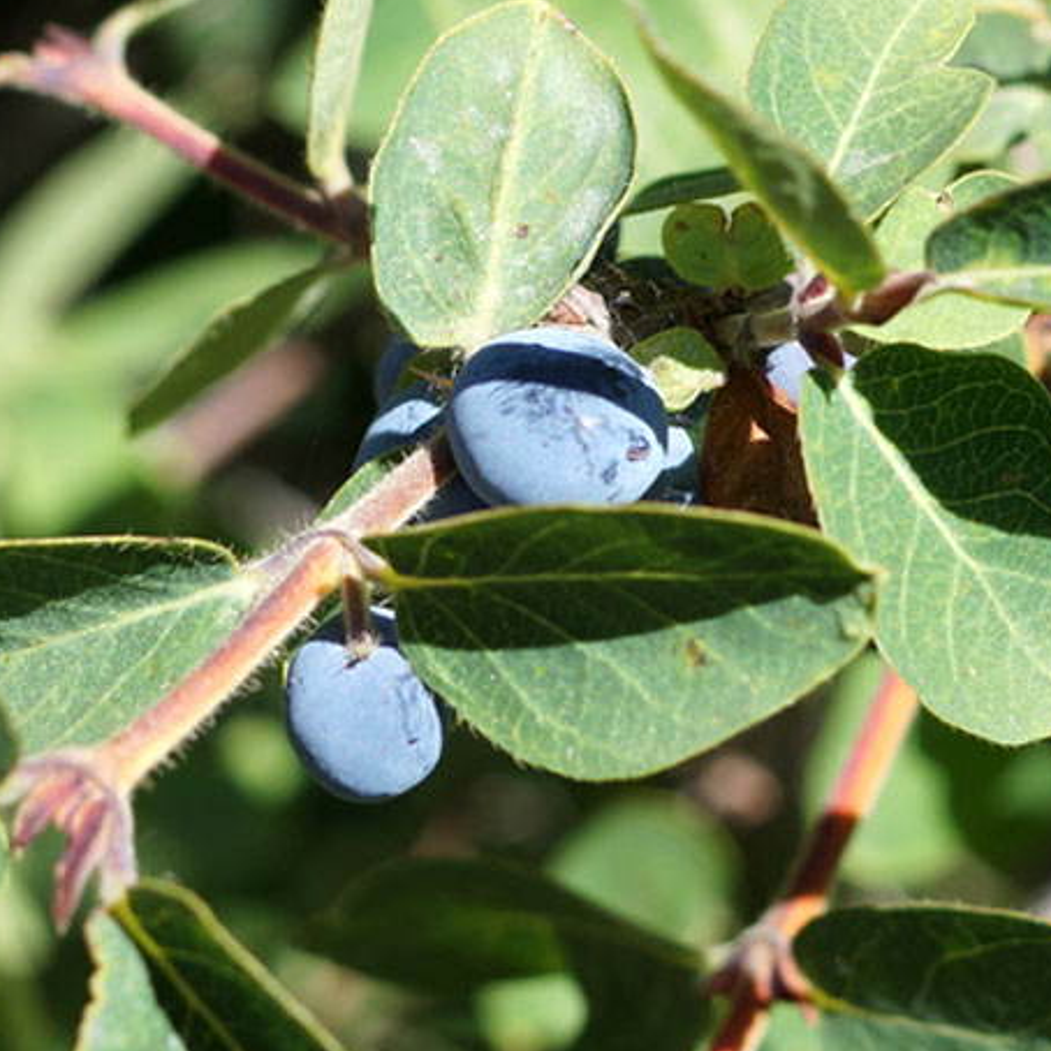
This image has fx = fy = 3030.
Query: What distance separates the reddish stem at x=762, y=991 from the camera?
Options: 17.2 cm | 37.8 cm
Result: 17.2 cm
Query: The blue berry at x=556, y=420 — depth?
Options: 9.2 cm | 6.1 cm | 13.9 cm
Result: 13.9 cm
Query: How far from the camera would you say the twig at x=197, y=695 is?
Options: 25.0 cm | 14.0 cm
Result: 14.0 cm
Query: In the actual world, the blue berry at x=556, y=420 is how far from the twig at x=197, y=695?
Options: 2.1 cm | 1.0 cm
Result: 2.1 cm
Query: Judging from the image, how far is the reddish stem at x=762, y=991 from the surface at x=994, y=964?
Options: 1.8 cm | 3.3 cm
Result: 1.8 cm
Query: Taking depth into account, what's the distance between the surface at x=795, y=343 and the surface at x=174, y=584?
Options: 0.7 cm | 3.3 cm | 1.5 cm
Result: 3.3 cm
